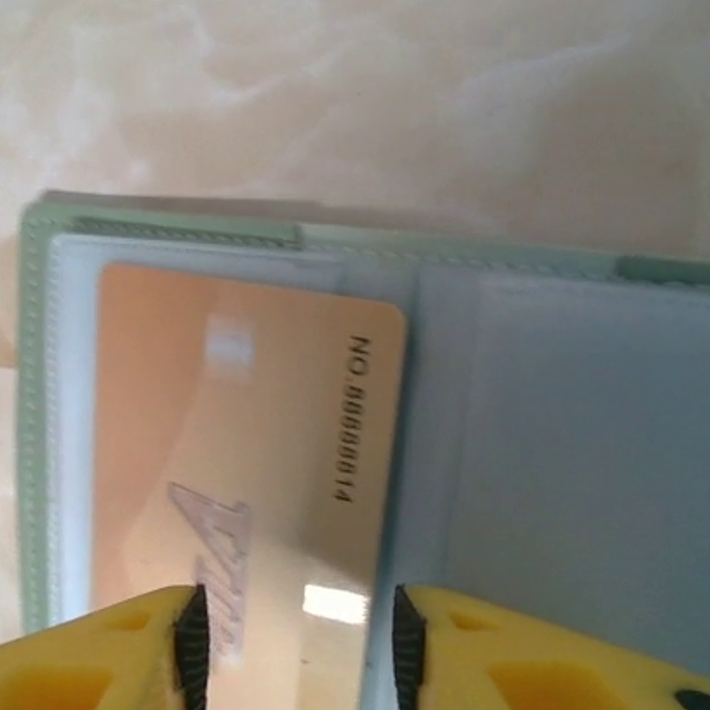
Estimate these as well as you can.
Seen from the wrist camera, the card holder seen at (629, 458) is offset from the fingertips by 4.0 cm to the right.
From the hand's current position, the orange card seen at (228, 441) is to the left.
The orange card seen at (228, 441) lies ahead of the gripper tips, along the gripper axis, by 2.4 cm.
